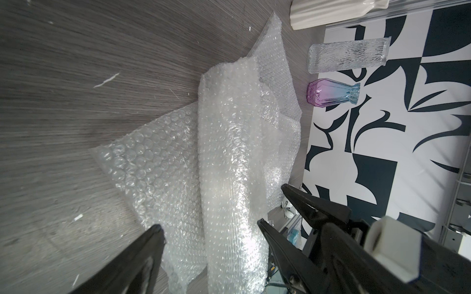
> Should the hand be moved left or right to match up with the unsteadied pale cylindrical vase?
Compared with the jaws, the unsteadied pale cylindrical vase is off to the right.
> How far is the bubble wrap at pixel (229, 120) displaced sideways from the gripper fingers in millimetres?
The left/right displacement of the bubble wrap at pixel (229, 120) relative to the tool tip is 11mm to the left.
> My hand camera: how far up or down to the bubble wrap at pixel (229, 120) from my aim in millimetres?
In the wrist view, the vertical jog that puts the tool tip in line with the bubble wrap at pixel (229, 120) is 23mm up.
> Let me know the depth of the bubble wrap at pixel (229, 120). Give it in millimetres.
The bubble wrap at pixel (229, 120) sits 186mm from the camera.
